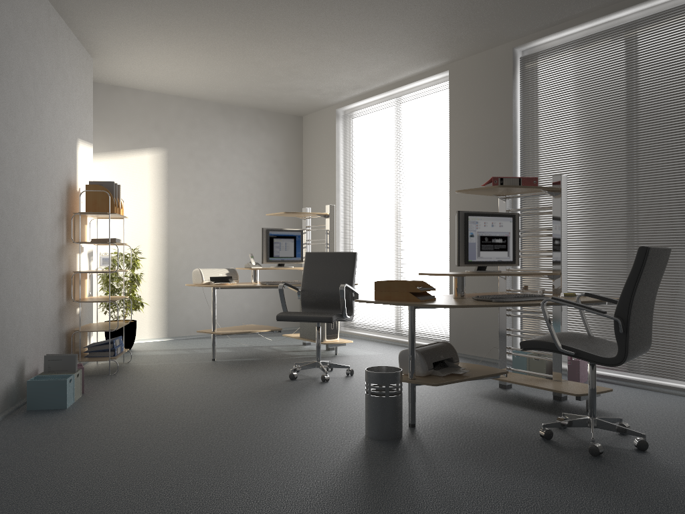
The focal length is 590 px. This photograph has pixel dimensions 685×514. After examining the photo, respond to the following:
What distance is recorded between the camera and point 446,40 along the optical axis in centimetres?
546

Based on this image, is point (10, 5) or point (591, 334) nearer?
point (591, 334)

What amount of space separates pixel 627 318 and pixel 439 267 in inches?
142

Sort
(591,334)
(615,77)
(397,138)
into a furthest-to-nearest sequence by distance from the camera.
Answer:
(397,138) > (615,77) > (591,334)

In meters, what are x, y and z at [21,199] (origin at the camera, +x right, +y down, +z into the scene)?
(-2.19, -0.39, 4.03)

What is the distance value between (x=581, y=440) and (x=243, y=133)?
19.4 ft

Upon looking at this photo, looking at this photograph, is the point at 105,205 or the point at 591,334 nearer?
the point at 591,334

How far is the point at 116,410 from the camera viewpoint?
3.86 meters

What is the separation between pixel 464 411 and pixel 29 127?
3575 mm

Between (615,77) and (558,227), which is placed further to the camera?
(615,77)

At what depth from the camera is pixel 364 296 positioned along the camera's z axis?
289 inches

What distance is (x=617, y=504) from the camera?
238 cm

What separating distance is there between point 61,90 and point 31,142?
904 mm

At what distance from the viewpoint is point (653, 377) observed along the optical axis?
4.57 metres

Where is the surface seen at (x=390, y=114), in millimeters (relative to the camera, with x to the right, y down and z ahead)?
(576, -1711, 7138)

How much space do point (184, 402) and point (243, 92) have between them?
14.0 ft

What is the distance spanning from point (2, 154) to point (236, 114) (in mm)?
4292

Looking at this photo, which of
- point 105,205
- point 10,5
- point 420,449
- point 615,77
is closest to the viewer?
point 420,449

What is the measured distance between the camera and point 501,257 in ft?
13.5

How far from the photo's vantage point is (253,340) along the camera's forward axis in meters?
7.11

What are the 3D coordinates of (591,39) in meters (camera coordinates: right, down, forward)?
(2.06, -1.81, 4.92)

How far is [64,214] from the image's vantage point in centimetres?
501

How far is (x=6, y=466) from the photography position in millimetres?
2828
